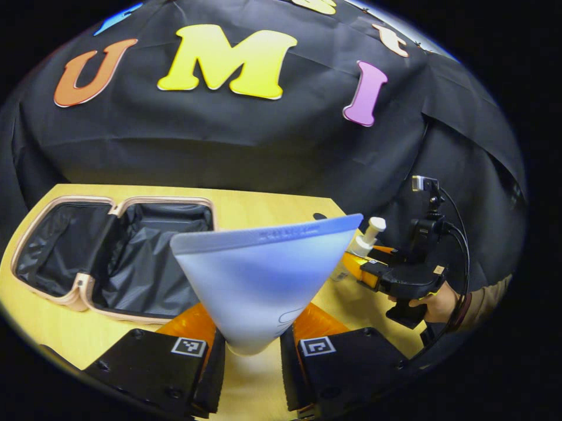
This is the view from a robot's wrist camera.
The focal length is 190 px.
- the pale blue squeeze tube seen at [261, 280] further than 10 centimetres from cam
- no
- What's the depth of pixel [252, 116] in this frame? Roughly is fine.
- 44 centimetres
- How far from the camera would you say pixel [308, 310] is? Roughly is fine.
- 11 centimetres
